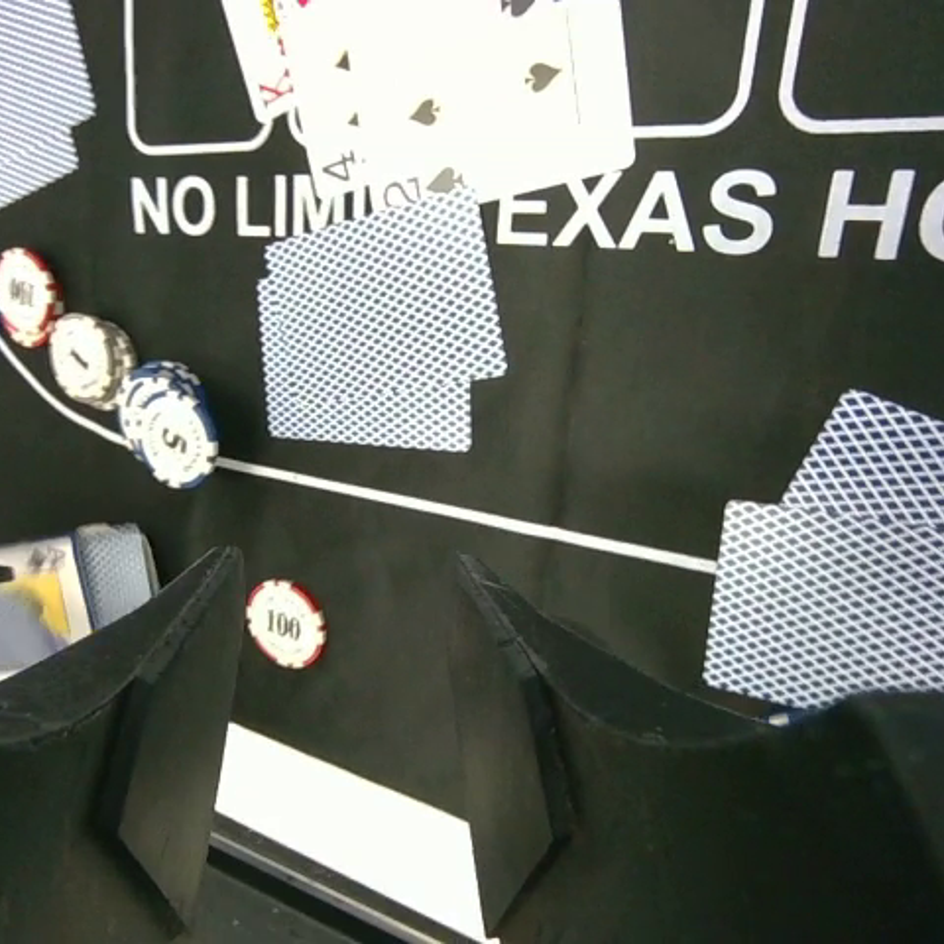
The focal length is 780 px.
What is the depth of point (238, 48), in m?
0.280
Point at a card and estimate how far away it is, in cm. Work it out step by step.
Position in the image: (884, 461)
Edge pixels: (886, 517), (902, 406)
Apparent size = sqrt((902 - 886)^2 + (517 - 406)^2) = 112 px
True size: about 3.1 cm
Distance from the camera = focal length * true size / apparent size = 780 * 3.1 / 112 = 21.6 cm
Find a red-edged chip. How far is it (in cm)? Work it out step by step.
Position in the image: (286, 618)
Edge pixels: (253, 590), (320, 656)
Apparent size = sqrt((320 - 253)^2 + (656 - 590)^2) = 94 px
True size: about 4.1 cm
Distance from the camera = focal length * true size / apparent size = 780 * 4.1 / 94 = 34.0 cm
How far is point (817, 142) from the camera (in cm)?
19.9
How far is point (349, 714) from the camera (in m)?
0.329
